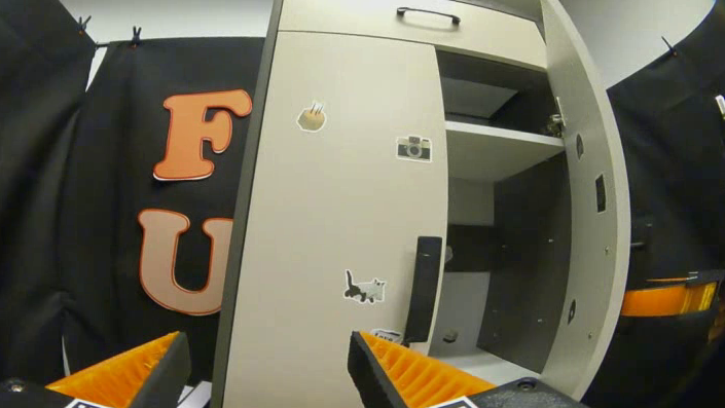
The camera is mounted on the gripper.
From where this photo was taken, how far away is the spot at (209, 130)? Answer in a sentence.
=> The distance from the camera to the spot at (209, 130) is 81.4 centimeters.
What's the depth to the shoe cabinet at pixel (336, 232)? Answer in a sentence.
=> The range from the camera to the shoe cabinet at pixel (336, 232) is 39.8 centimeters.
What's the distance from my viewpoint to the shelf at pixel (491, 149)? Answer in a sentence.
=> The estimated depth of the shelf at pixel (491, 149) from the camera is 54.5 centimeters.
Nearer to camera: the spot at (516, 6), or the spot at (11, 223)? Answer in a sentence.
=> From the camera's viewpoint, the closer of the spot at (516, 6) and the spot at (11, 223) is the spot at (11, 223).
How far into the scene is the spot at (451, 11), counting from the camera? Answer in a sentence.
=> Judging by eye, the spot at (451, 11) is 52.0 centimeters from the camera.
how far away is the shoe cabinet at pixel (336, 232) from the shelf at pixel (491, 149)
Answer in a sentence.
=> The vector from the shelf at pixel (491, 149) to the shoe cabinet at pixel (336, 232) has a length of 33.1 centimeters.
